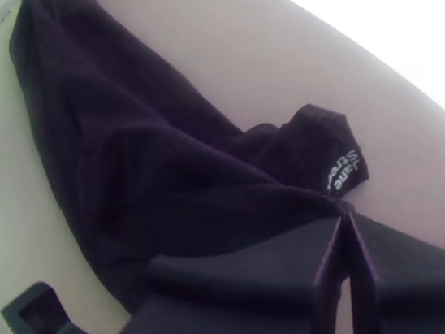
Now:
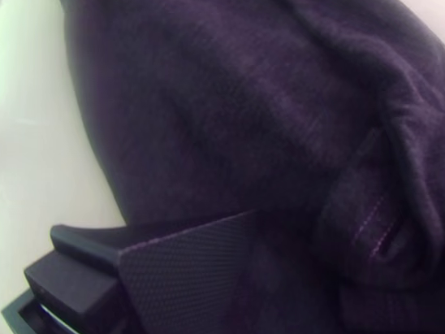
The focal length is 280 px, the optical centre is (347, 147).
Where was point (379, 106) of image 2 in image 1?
[156, 118]
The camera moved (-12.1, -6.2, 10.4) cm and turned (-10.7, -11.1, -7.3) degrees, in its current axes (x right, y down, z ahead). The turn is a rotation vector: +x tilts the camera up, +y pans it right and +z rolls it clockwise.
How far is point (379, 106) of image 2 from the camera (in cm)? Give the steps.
Match in image 1: (156, 118)
Lens distortion: too large to triangulate
Depth ≈ 9.9 cm
